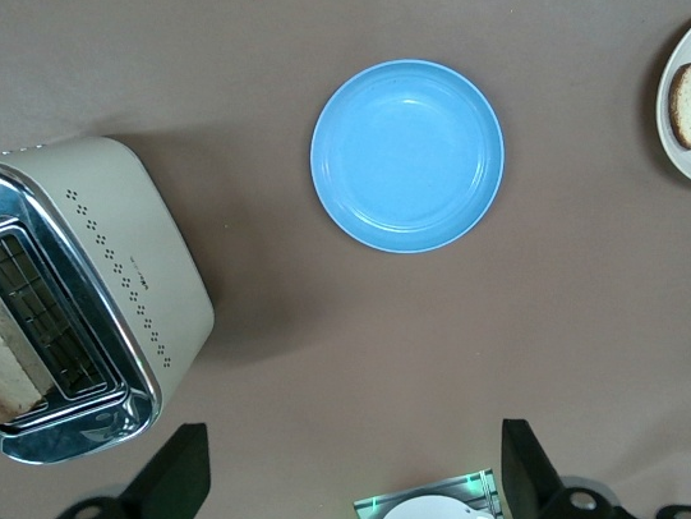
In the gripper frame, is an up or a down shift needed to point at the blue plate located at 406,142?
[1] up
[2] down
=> [1]
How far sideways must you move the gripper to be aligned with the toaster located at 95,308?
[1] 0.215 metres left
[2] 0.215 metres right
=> [1]
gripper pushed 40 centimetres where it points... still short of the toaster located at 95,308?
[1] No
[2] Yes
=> [1]
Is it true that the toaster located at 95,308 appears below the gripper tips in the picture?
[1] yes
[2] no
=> [2]
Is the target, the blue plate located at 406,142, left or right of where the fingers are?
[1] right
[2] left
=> [1]
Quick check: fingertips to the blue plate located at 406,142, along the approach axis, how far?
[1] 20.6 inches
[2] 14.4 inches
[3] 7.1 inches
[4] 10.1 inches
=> [2]
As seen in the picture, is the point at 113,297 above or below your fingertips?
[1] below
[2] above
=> [2]
